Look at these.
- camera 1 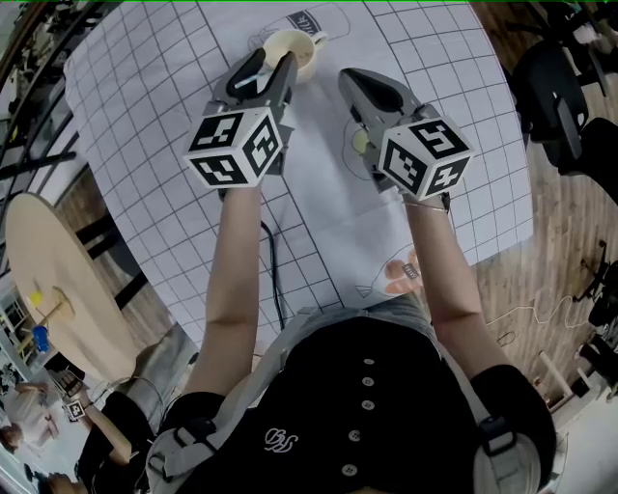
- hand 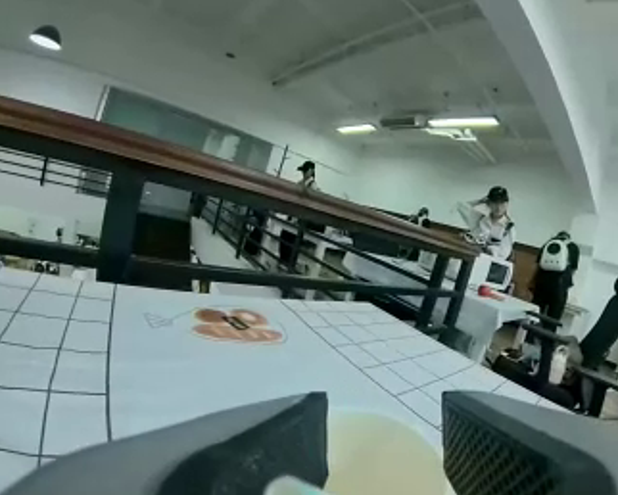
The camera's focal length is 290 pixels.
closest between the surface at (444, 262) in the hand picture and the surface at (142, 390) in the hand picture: the surface at (142, 390) in the hand picture
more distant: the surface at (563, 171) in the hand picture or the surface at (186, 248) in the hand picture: the surface at (186, 248) in the hand picture
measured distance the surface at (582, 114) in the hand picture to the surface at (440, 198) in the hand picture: 2.59 m
